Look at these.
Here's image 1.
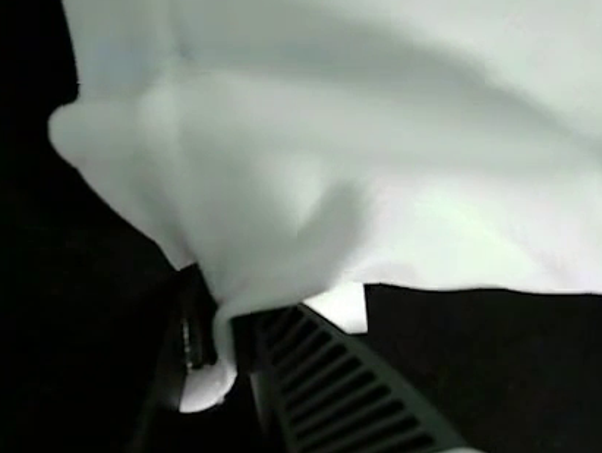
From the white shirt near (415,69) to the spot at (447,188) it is 28 mm.
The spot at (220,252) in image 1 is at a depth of 145 mm.
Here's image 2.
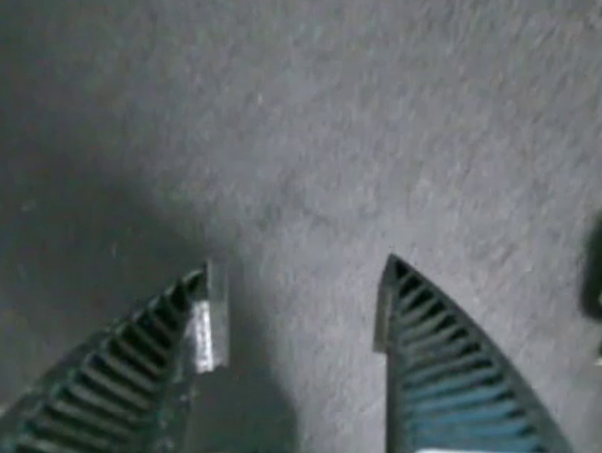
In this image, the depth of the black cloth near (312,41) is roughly 277 mm.
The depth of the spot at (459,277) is 307 mm.
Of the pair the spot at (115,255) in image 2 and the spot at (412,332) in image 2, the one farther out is the spot at (115,255) in image 2.
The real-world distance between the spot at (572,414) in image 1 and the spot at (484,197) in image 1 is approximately 69 mm.
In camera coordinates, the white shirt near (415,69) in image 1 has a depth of 146 mm.
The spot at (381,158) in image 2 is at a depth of 291 mm.
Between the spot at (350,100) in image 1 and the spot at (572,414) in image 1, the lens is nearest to the spot at (350,100) in image 1.
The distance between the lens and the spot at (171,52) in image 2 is 282 mm.
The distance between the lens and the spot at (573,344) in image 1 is 173 mm.
